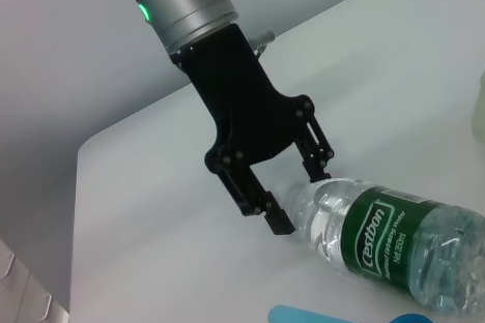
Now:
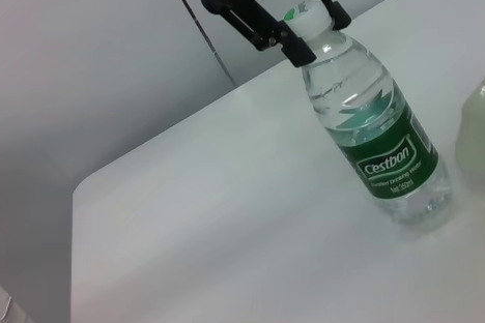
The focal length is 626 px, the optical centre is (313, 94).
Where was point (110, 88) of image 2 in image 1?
[119, 48]
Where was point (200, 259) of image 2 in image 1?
[206, 221]
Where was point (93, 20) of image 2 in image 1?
out of view
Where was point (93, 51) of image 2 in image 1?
[103, 9]
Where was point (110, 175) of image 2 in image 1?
[117, 135]
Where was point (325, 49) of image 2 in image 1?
moved
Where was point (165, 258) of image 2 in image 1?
[171, 219]
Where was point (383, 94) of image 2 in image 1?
moved
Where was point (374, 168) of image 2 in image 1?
moved
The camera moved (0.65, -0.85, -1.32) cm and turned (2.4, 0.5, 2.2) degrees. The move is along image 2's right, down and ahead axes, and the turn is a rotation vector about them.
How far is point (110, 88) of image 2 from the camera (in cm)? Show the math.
Same point in image 1: (119, 48)
Lens distortion: small
With the camera's turn undone = (119, 48) rotated by (-2.4, -0.5, -2.2) degrees = (112, 82)
Parallax in y = 82 - 88 = -6 px, too small to triangulate
Depth ≈ 81.7 cm
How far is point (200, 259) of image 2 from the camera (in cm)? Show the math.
Same point in image 1: (206, 221)
Lens distortion: small
With the camera's turn undone = (206, 221) rotated by (-2.4, -0.5, -2.2) degrees = (205, 253)
Parallax in y = 253 - 259 = -6 px, too small to triangulate
Depth ≈ 56.4 cm
